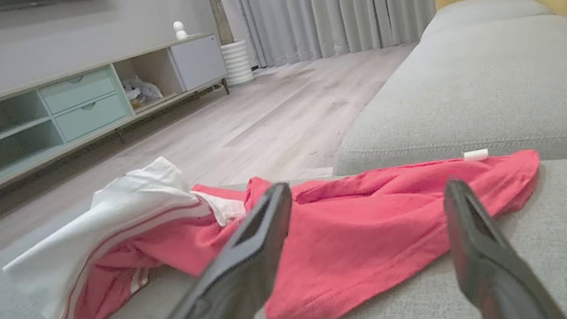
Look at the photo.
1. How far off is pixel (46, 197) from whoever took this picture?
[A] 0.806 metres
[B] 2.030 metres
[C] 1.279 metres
B
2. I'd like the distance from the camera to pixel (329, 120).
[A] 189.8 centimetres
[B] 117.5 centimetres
A
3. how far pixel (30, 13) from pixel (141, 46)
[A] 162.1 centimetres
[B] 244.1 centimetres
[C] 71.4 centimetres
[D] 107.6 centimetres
C
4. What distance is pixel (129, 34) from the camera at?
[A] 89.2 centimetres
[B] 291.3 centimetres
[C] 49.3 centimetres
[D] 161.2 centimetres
B
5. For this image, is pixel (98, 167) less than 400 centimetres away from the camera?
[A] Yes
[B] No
A
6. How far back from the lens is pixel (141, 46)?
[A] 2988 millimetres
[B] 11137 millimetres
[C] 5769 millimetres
A
